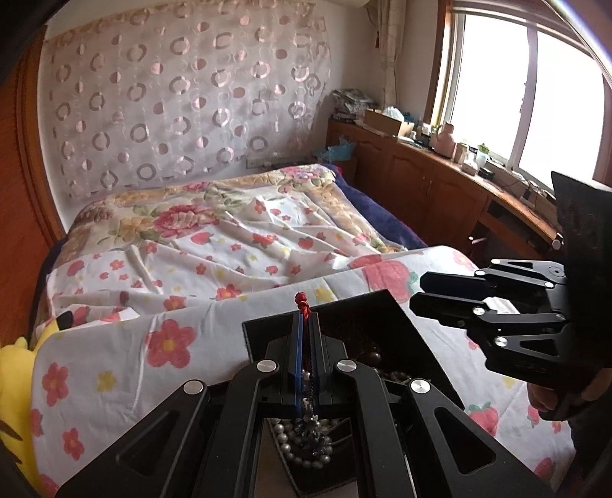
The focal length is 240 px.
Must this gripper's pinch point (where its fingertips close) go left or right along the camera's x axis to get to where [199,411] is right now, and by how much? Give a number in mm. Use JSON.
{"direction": "left", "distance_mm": 32}

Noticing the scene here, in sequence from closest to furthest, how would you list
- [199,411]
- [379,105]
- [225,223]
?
1. [199,411]
2. [225,223]
3. [379,105]

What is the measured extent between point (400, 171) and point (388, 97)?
0.776 meters

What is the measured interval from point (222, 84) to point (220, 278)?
5.003 ft

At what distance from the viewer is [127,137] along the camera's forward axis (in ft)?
3.780

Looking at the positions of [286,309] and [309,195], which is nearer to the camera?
[286,309]

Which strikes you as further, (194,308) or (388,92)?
(388,92)

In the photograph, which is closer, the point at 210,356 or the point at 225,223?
the point at 210,356

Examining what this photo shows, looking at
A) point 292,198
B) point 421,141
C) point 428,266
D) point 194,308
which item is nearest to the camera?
point 194,308

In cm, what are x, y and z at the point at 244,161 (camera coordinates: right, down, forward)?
(-50.8, -82.5, 178.5)

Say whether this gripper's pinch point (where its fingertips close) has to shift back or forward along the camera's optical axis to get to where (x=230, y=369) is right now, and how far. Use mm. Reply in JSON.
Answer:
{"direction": "forward", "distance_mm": 54}

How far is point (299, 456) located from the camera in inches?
4.93

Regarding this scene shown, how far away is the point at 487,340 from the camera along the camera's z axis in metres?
0.093

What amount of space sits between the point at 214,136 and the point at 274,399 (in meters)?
1.891

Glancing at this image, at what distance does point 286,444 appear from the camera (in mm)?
128

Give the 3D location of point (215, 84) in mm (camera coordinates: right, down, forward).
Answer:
(-650, -1266, 1251)

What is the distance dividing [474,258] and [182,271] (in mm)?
1184

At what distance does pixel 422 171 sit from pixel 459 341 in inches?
52.13

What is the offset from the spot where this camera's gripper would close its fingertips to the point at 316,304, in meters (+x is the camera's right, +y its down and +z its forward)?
(0.012, 0.012, 0.121)

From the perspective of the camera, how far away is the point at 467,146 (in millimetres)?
1134

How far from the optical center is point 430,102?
4.384 ft

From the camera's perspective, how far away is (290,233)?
79.4 centimetres

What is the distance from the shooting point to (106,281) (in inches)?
20.00

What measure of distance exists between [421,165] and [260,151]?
1254 mm

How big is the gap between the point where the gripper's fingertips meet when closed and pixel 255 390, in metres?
0.067

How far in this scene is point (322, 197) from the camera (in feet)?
3.401

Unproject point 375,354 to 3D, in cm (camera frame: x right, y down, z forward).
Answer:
(5.3, 7.2, 16.5)
